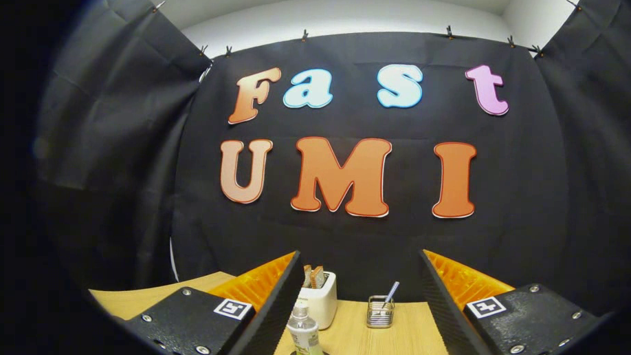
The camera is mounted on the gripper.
Question: What's the depth to pixel (210, 252) in cm? Reply in plain English.
Answer: By my estimate, pixel (210, 252) is 92.1 centimetres from the camera.

Question: which one is more distant pixel (454, 223) or pixel (396, 2)
Reply in plain English.
Answer: For pixel (454, 223) versus pixel (396, 2), the deeper object is pixel (396, 2).

Question: Depth check: is pixel (474, 71) in front of pixel (263, 18) from the camera's point of view? (Y/N)
Answer: Y

Question: Which lies at a shorter distance from the camera: pixel (454, 252) or pixel (377, 44)? Reply in plain English.
Answer: Looking at pixel (454, 252) and pixel (377, 44), what sits nearer the lens is pixel (454, 252).

Question: I want to know how far pixel (263, 18) is from pixel (377, 44). [cm] Reply in plain English.
Answer: Pixel (263, 18) and pixel (377, 44) are 179.9 centimetres apart.

